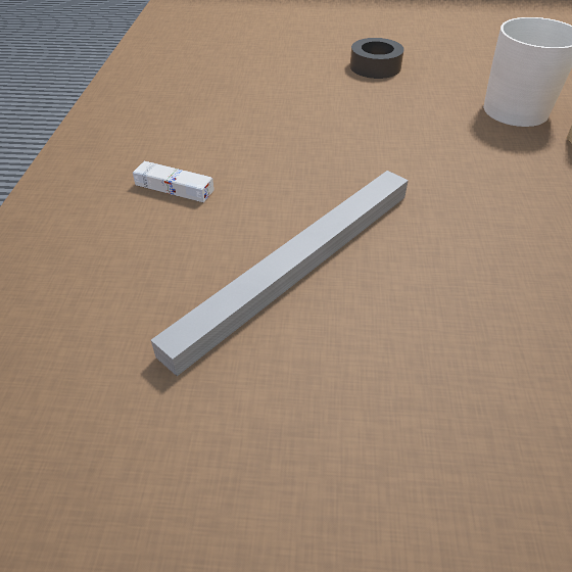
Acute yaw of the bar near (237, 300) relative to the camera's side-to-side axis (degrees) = 47 deg
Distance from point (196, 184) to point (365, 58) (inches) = 9.5 inches
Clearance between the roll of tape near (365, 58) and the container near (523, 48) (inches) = 3.5 inches
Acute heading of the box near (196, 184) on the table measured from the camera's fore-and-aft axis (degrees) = 68 deg
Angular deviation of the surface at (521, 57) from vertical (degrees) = 2 deg
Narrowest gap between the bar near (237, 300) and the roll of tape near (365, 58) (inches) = 7.1 inches
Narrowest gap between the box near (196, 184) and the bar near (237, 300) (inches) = 3.3 inches
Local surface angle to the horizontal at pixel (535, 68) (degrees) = 88 deg
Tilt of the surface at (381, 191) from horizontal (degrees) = 1 deg
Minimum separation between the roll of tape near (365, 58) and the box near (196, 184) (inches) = 9.0 inches
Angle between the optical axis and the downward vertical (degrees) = 44 deg
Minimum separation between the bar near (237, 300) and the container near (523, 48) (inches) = 5.7 inches
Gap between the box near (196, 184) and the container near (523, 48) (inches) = 10.0 inches
